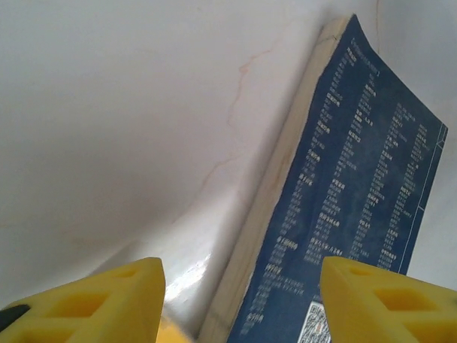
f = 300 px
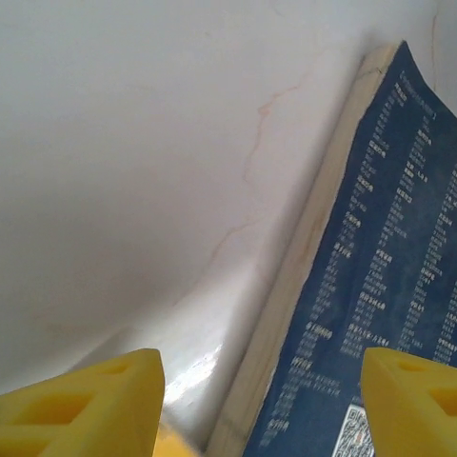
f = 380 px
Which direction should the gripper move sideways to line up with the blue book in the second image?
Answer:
Right.
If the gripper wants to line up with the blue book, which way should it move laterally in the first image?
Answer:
Right.
